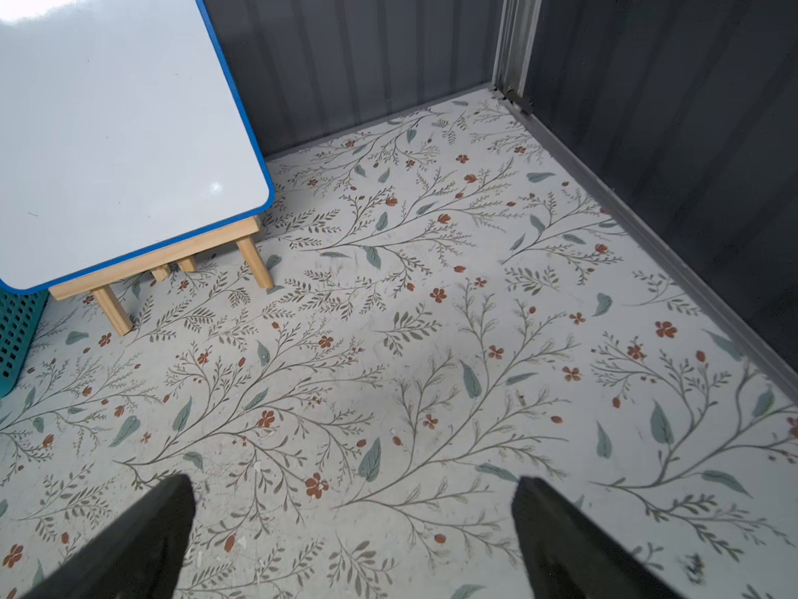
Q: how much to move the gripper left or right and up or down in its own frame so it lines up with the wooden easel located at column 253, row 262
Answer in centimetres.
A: Move the gripper 12.3 centimetres to the left and 5.1 centimetres down.
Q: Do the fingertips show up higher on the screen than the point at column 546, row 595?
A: Yes.
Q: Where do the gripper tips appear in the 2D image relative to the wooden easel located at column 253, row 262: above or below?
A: The gripper tips appear below the wooden easel located at column 253, row 262 in the 2D image.
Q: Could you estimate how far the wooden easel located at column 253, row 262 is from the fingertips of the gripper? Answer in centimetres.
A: The gap is 33.3 centimetres.
